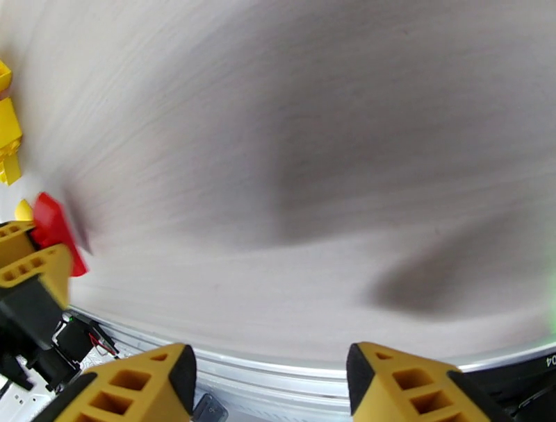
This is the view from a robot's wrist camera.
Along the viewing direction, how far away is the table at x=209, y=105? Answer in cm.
Maybe 8.2 cm.
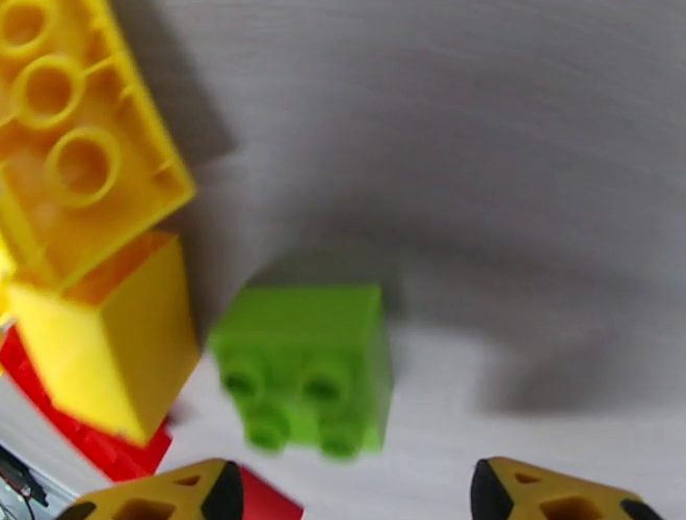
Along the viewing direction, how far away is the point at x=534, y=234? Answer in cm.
Maybe 7.6 cm.
